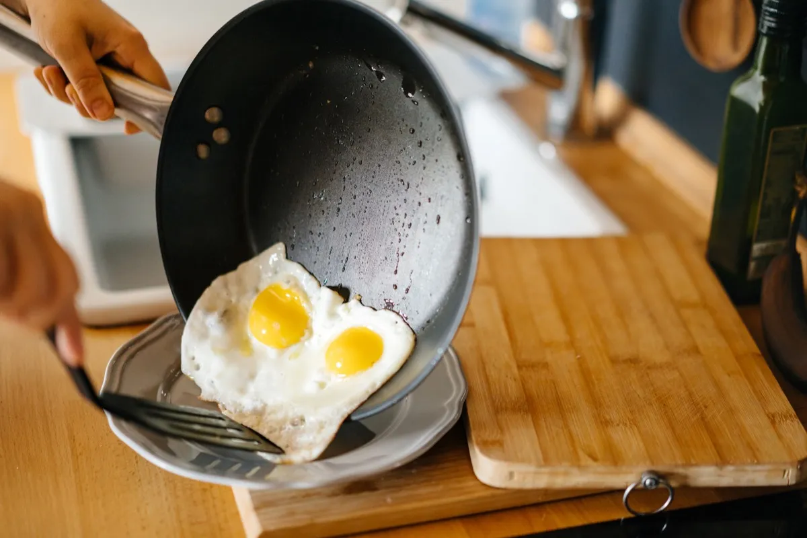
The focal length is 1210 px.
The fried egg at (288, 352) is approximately 5.2 inches in width.
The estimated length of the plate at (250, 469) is 9.3 inches.
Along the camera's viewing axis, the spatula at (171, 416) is 31.3 inches out.
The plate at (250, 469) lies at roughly 31.4 inches from the camera.
